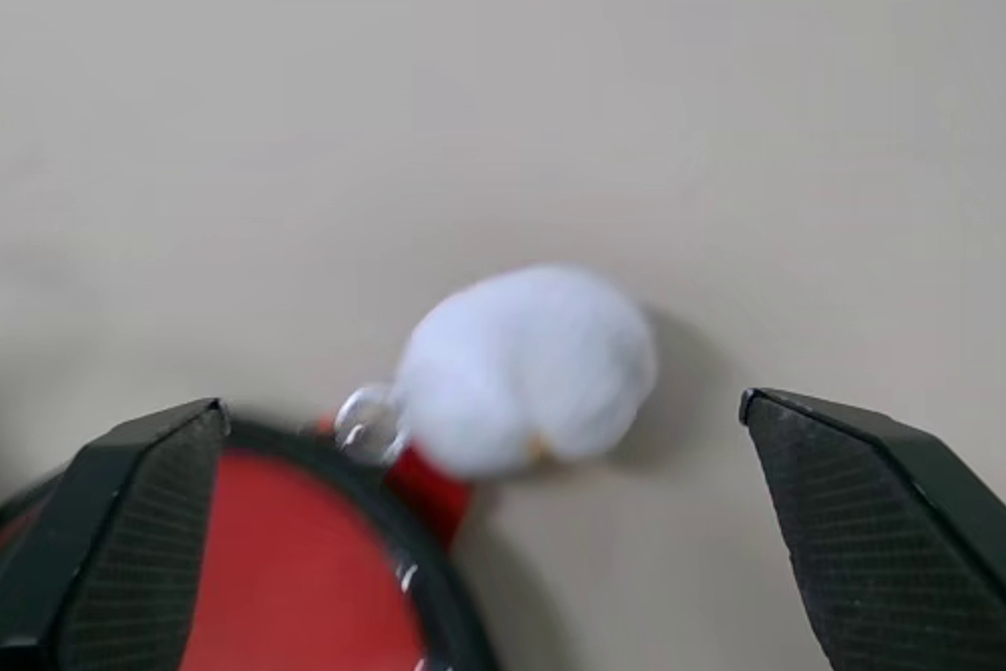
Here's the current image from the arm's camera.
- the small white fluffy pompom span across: 0.052 m
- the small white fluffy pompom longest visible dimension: 0.074 m
